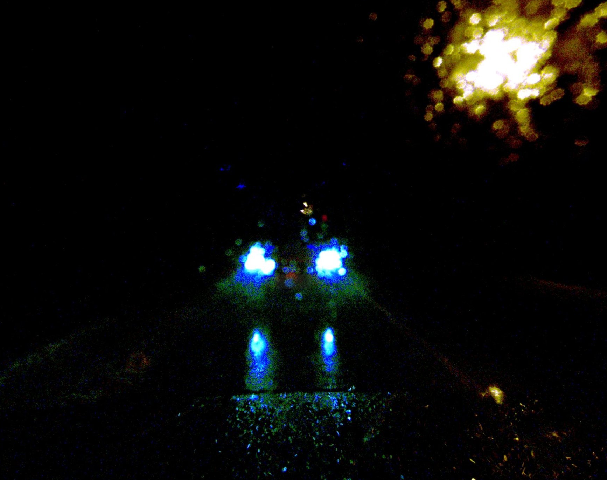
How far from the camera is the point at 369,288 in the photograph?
28.1ft

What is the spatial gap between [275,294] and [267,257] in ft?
2.68

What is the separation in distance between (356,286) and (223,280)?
4.21 meters

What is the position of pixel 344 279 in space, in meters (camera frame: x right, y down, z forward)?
(1.25, 1.20, 9.90)

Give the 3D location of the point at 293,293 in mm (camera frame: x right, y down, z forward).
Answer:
(-198, 1013, 6067)

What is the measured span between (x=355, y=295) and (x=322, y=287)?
1.67 metres

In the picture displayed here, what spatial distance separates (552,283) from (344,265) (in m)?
6.56

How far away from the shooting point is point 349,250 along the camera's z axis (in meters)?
20.5

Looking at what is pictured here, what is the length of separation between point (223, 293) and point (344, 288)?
311 cm

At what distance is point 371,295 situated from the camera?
7630 millimetres

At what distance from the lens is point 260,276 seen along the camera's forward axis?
618 centimetres

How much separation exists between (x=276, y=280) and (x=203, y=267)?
7509 mm

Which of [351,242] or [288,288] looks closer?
[288,288]

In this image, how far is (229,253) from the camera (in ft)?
59.7

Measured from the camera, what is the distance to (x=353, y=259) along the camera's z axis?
1548 centimetres

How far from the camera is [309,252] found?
273 inches

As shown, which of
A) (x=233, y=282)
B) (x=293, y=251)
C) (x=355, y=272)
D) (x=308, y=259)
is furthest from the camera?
(x=355, y=272)

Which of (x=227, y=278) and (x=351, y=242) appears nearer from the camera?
(x=227, y=278)

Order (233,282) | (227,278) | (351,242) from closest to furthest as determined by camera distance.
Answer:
(233,282) → (227,278) → (351,242)

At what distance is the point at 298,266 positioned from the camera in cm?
614

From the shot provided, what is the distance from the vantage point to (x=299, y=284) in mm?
6057

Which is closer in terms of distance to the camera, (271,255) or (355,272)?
(271,255)

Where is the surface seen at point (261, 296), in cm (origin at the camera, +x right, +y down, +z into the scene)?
(-81, 108, 618)
